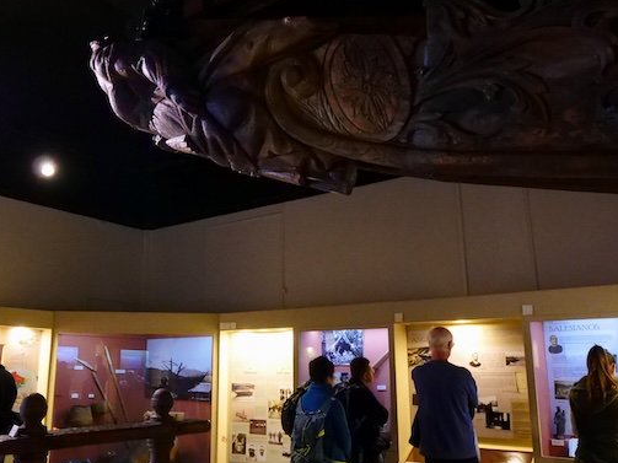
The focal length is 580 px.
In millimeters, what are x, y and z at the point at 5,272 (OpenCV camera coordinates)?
(-3647, 487, 6622)

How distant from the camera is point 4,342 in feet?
19.7

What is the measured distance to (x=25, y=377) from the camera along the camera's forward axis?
20.1 feet

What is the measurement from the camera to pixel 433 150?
678 millimetres

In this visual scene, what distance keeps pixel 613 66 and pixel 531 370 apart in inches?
187

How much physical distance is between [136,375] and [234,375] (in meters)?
1.15

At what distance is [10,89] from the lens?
5178 mm

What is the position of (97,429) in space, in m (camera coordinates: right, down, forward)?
(-0.86, 0.80, 2.26)

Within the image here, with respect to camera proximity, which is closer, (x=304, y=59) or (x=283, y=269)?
(x=304, y=59)

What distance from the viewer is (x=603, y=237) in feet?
18.0

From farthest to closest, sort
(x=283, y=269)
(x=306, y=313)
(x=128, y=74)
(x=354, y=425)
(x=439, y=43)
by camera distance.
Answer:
1. (x=283, y=269)
2. (x=306, y=313)
3. (x=354, y=425)
4. (x=128, y=74)
5. (x=439, y=43)

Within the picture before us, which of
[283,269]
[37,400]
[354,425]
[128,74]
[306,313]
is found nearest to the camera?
[128,74]

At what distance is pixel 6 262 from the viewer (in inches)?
262

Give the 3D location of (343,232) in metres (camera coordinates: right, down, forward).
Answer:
(0.39, 0.02, 6.94)

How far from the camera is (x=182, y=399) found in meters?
6.67

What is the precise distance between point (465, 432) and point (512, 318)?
139 centimetres

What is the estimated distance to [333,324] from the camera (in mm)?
5984

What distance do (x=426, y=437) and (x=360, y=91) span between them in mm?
4035

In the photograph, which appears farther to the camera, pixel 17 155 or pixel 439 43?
pixel 17 155

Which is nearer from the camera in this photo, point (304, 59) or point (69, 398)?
point (304, 59)

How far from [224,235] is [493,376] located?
12.9 feet

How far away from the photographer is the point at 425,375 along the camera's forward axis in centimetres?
443

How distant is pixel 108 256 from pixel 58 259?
81 centimetres
